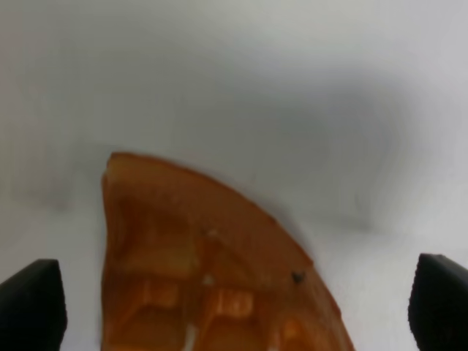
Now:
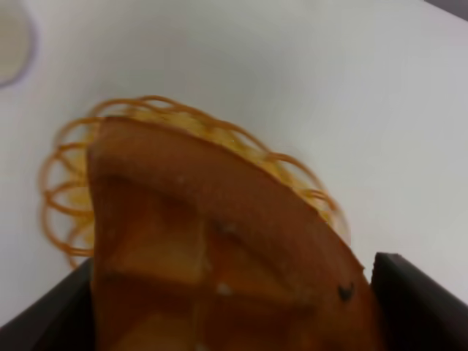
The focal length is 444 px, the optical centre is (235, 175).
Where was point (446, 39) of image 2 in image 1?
out of view
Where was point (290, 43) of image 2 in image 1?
out of view
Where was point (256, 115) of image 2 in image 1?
out of view
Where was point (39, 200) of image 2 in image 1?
out of view
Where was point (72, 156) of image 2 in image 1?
out of view
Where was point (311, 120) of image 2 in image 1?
out of view
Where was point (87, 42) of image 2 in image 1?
out of view
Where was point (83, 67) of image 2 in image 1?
out of view
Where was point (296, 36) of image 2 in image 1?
out of view
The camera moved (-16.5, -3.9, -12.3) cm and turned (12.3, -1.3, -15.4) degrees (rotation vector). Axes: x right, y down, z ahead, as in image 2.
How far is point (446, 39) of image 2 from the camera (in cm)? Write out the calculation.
Match in image 1: out of view, so can't triangulate
Depth by eye ≈ 27.8 cm
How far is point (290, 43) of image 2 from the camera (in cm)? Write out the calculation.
Match in image 1: out of view, so can't triangulate
Depth by eye ≈ 28.7 cm
